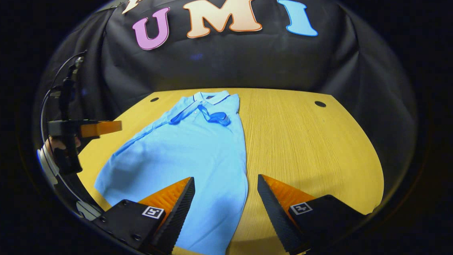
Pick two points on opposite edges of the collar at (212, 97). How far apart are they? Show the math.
Actual size ≈ 15.1 cm
Endpoints: (193, 98), (226, 97)
Apparent size = √((226 − 193)² + (98 − 97)²) = 33 px
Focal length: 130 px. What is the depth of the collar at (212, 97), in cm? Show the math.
Distance from the camera = focal length × actual size / apparent size = 130 × 15.1 / 33 = 59.5 cm
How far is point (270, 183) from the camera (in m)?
0.12
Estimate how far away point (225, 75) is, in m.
0.61
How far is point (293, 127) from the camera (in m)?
0.33
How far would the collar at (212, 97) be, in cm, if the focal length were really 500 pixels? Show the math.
Distance from the camera = focal length × actual size / apparent size = 500 × 15.1 / 33 = 228.8 cm
